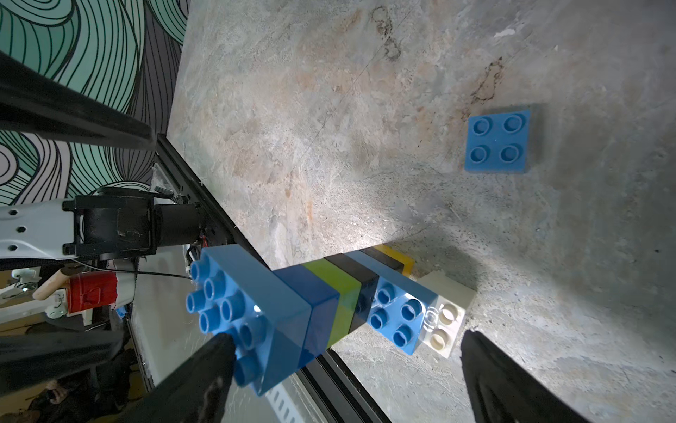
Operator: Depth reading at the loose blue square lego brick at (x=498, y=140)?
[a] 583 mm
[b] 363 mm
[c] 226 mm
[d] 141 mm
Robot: [d] 141 mm
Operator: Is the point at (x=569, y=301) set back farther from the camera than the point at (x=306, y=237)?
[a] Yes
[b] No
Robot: [b] No
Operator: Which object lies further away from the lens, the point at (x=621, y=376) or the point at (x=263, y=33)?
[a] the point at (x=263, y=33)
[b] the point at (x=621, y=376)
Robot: [a] the point at (x=263, y=33)
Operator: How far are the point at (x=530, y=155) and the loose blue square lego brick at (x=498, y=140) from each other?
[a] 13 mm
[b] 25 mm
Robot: [b] 25 mm
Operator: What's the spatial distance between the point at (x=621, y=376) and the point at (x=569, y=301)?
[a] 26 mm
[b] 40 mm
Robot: [b] 40 mm
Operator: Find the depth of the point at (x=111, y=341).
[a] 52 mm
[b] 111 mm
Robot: [b] 111 mm
